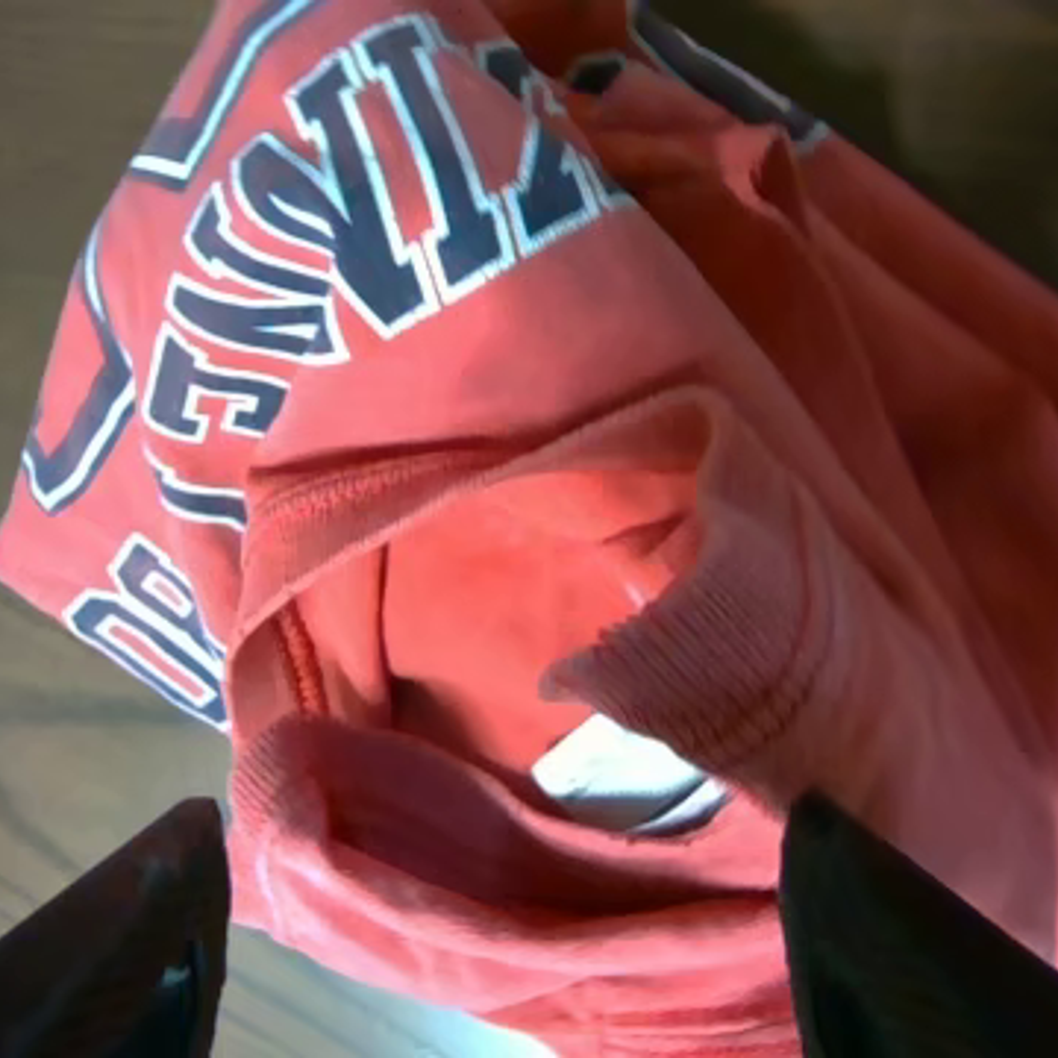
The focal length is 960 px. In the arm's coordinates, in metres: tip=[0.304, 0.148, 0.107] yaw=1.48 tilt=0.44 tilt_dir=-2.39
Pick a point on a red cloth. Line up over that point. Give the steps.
Red cloth: pixel (733, 480)
Going straight down, the gripper lands at: (621, 704)
Offset right in the image ≈ 0.019 m
Offset up in the image ≈ 0.037 m
Image right, in the arm's axes = (cos(yaw), sin(yaw)) = (cos(1.48), sin(1.48)) = (0.091, 0.996)
Image up, in the arm's axes = (-sin(yaw), cos(yaw)) = (-0.996, 0.091)
Move = offset right × image right + offset up × image up = 0.019 × (0.091, 0.996) + 0.037 × (-0.996, 0.091) = (-0.035, 0.022) m
New position = tip + move = (0.304, 0.148) + (-0.035, 0.022) = (0.269, 0.170) m
Length of the move = √((-0.035)² + 0.022²) = 0.041 m
Lined up already (within 0.02 m)? 0.041 ≥ 0.02, so no
